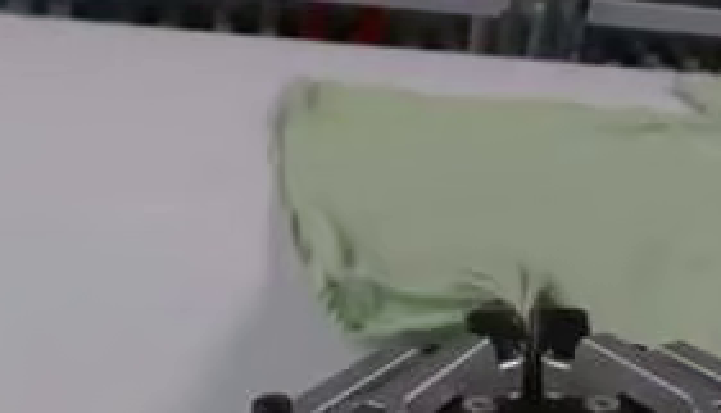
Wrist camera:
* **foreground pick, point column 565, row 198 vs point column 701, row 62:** point column 565, row 198
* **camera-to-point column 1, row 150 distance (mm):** 508
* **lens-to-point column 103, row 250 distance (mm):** 435
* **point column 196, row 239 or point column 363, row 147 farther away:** point column 363, row 147
